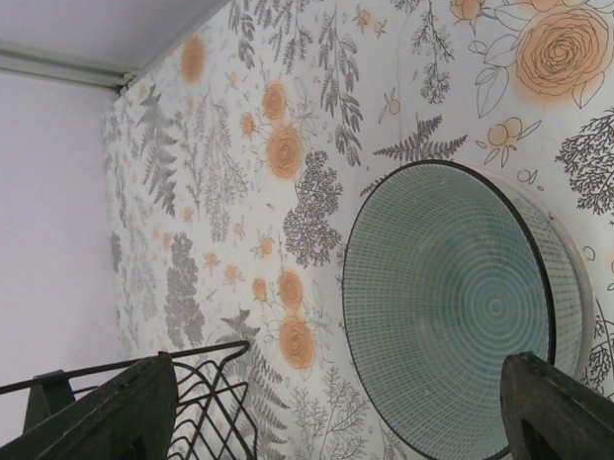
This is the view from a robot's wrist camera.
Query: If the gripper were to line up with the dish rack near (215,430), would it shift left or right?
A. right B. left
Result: B
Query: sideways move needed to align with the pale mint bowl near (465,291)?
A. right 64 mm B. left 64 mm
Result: A
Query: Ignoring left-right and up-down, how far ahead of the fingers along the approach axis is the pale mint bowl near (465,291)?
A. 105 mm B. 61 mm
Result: A
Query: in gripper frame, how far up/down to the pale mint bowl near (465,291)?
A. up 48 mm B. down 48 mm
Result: B
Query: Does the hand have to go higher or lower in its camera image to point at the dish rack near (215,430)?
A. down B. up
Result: A
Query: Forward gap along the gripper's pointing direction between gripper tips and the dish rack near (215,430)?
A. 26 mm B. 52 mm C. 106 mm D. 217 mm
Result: D
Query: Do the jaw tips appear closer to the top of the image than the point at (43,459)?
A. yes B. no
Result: A
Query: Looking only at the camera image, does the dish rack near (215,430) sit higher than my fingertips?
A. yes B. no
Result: B
